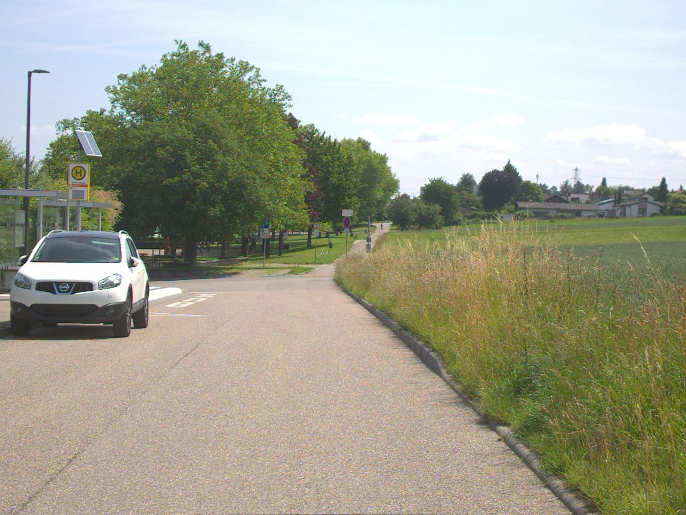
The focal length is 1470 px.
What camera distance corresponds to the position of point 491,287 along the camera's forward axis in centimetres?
1606

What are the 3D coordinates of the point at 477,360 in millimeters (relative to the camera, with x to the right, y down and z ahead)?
(1247, 948, 13619)

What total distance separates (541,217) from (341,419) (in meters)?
4.49

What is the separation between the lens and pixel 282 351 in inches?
758

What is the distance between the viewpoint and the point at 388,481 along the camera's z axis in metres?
8.98

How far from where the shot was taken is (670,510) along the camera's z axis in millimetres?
6768

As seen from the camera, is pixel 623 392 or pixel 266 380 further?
pixel 266 380

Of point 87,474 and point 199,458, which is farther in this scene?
point 199,458

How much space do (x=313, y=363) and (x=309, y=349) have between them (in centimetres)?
223

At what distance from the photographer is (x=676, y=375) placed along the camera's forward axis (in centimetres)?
899

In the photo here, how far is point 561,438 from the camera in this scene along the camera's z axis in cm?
959

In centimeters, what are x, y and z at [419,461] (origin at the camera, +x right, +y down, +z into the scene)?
(52, 136, 989)

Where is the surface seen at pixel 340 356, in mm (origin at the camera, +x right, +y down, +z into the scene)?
(-28, 1248, 18607)

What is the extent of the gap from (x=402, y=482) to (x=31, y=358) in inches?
383

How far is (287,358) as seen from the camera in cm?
1817

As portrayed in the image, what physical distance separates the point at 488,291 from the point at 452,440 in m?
5.58

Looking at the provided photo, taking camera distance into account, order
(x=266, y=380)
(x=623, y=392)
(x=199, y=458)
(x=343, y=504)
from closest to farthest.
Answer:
(x=343, y=504), (x=623, y=392), (x=199, y=458), (x=266, y=380)

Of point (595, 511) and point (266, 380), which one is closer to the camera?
point (595, 511)

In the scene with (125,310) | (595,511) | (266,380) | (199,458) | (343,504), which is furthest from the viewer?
(125,310)

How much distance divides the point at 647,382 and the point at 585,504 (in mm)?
1267

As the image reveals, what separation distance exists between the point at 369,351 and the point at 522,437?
8980 millimetres

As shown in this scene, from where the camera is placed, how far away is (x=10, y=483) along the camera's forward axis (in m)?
8.87

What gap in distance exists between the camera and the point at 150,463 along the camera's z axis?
964cm
